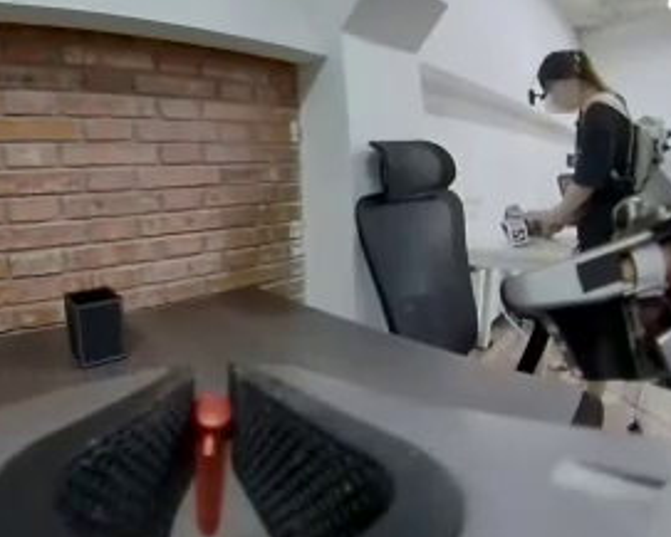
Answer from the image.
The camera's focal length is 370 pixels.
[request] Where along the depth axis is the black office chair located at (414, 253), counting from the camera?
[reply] About 1030 millimetres.
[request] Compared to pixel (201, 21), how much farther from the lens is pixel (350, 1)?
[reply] About 209 millimetres.
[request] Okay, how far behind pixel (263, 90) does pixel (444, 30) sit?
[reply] About 506 millimetres.
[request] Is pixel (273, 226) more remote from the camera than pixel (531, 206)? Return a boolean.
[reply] False
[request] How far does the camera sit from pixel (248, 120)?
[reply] About 964 millimetres.
